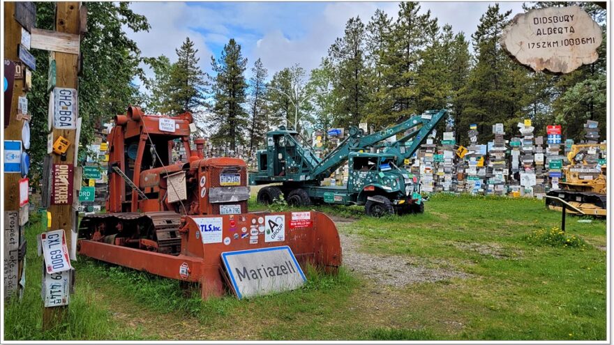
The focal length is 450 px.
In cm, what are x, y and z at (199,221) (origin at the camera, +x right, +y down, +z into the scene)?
(-130, 59, 548)

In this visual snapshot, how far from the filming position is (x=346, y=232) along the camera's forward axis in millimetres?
11531

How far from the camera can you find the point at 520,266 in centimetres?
788

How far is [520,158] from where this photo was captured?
2219cm

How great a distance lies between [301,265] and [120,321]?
255 cm

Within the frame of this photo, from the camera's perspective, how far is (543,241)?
10.0 meters

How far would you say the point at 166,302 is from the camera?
207 inches

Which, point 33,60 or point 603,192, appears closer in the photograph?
point 33,60

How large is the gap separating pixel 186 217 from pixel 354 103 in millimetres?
33427

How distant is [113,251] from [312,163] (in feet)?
34.2

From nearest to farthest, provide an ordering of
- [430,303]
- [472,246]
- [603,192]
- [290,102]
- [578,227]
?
[430,303] → [472,246] → [578,227] → [603,192] → [290,102]

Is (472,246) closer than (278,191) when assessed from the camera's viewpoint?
Yes

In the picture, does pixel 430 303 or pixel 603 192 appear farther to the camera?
pixel 603 192

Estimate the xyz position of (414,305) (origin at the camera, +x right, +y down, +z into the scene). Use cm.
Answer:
(131, 163, 557)

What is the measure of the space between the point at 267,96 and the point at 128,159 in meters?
39.9

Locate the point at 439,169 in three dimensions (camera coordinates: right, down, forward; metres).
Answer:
(7.68, -0.16, 26.25)

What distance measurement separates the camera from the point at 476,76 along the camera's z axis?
34.3 metres

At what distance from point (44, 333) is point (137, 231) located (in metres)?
3.67

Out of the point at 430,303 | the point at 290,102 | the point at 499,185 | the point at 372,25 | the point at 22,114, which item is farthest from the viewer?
the point at 290,102

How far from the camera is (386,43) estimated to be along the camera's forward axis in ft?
117

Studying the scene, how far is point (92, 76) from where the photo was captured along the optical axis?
9695 mm

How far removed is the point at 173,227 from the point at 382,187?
9.08m

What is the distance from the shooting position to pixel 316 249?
21.9 feet
